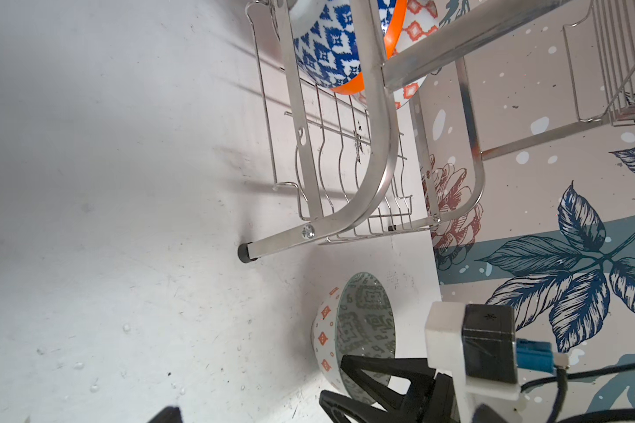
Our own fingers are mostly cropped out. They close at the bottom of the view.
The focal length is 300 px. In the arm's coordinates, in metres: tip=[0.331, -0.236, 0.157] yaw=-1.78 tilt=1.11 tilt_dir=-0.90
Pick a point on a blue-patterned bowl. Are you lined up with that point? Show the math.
Blue-patterned bowl: pixel (324, 47)
Going straight down, the gripper lands at: (131, 387)
Gap right in the picture ≈ 0.054 m
Gap up in the picture ≈ 0.222 m
Picture right, in the arm's axes = (cos(yaw), sin(yaw)) = (cos(-1.78), sin(-1.78)) = (-0.208, -0.978)
Picture up, in the arm's axes = (-sin(yaw), cos(yaw)) = (0.978, -0.208)
Move = gap right * picture right + gap up * picture up = 0.054 * (-0.208, -0.978) + 0.222 * (0.978, -0.208) = (0.206, -0.099) m
New position = tip + move = (0.331, -0.236) + (0.206, -0.099) = (0.537, -0.335) m
Length of the move = sqrt(0.206^2 + (-0.099)^2) = 0.229 m
Lined up (within 0.02 m)? 0.229 >= 0.02, so no
